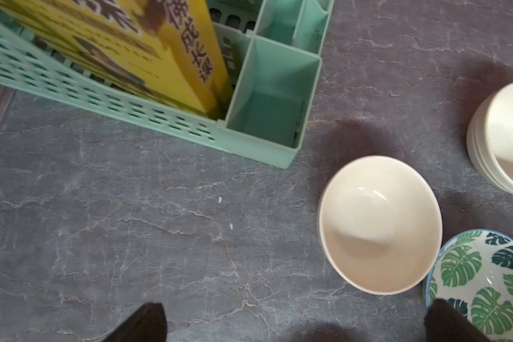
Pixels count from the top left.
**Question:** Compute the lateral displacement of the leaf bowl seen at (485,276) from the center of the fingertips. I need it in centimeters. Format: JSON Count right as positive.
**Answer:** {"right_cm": 20.7}

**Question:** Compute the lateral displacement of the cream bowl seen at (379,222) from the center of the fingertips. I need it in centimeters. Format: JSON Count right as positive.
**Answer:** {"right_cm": 9.2}

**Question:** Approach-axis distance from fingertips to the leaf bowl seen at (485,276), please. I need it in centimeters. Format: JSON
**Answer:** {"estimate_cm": 15.4}

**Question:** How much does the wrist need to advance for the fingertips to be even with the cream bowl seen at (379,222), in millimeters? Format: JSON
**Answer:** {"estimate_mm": 179}

